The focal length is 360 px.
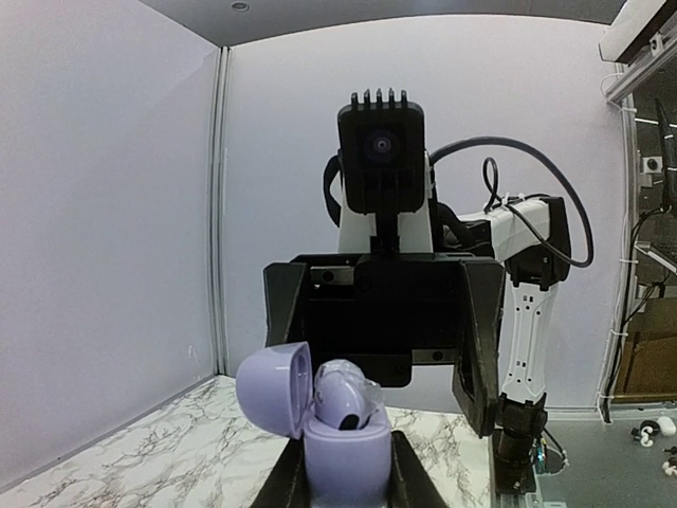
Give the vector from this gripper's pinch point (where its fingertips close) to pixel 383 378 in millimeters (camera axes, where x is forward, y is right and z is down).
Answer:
(87, 19, 8)

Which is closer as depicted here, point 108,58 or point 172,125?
point 108,58

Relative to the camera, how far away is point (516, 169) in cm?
68.1

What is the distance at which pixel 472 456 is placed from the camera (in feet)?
1.827

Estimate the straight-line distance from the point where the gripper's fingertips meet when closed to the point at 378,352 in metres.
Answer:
0.090

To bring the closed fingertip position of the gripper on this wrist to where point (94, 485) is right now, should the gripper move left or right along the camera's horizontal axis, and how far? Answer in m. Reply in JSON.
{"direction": "left", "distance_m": 0.415}

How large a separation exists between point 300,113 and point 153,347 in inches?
26.30

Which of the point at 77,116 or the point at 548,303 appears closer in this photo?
the point at 548,303

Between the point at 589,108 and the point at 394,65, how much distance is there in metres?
0.460

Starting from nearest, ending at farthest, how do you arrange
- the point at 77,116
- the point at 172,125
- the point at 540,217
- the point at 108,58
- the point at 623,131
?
the point at 540,217 → the point at 77,116 → the point at 108,58 → the point at 623,131 → the point at 172,125

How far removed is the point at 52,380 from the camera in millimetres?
477

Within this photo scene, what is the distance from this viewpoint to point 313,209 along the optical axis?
0.848 meters

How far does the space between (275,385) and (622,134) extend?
863 millimetres

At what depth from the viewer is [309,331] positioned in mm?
179

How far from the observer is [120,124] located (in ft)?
2.013

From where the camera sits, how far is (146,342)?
0.720m

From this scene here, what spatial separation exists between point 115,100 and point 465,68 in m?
0.762

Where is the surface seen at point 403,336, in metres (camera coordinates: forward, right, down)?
(0.179, 0.030, 0.038)

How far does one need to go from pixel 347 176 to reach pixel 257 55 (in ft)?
2.980

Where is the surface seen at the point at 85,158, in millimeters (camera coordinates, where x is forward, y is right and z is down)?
(545, -502, -198)

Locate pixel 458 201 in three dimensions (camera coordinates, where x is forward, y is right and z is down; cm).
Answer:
(73.2, 24.2, -12.7)

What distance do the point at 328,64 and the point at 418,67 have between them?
0.225m

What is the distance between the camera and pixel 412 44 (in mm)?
723

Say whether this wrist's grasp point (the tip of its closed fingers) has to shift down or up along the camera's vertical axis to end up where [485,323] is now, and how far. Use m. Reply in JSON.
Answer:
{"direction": "up", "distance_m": 0.030}

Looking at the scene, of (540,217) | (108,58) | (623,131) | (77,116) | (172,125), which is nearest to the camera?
(540,217)

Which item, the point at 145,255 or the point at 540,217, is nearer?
the point at 540,217

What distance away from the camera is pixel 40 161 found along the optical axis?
0.453 meters
